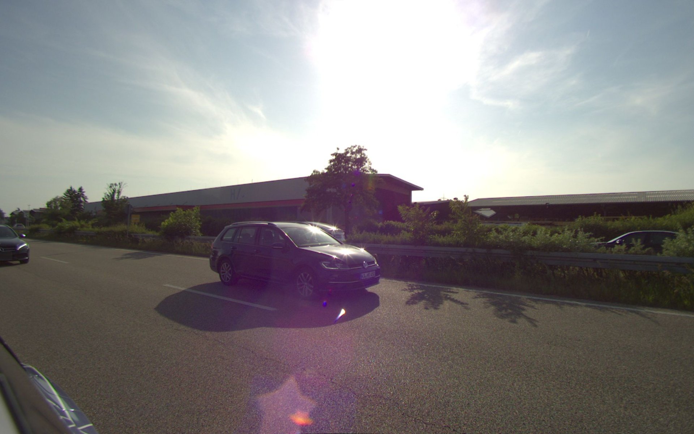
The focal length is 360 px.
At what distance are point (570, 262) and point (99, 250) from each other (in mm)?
22675

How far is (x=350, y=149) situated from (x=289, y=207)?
2260cm

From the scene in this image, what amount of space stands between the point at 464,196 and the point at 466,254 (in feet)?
4.86

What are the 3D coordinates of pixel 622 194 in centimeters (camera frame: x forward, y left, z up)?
(5903, -4591, 345)

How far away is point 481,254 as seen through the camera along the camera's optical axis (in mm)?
9201

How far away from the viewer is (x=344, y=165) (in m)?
43.7

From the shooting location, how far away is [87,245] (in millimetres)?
25187

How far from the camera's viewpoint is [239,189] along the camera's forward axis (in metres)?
68.3

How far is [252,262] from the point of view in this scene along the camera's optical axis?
25.4 ft

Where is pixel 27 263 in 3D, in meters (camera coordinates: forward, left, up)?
(14.08, 12.27, -1.81)

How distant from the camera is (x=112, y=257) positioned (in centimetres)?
1620

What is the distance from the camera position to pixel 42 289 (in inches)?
325

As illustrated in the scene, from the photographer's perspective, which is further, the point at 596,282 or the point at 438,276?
the point at 438,276

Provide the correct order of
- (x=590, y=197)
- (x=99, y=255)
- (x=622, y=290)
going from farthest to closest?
(x=590, y=197), (x=99, y=255), (x=622, y=290)

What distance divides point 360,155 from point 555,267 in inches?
1325

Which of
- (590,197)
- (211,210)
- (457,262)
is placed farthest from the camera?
(211,210)

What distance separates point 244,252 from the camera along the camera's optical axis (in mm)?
7970

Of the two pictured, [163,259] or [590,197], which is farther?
[590,197]

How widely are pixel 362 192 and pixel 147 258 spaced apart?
2388 centimetres

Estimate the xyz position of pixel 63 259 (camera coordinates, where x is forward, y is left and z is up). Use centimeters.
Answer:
(1547, 1195, -184)

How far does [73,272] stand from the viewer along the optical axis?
11262 mm

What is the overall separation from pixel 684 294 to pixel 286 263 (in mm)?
7245

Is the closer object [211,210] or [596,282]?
[596,282]
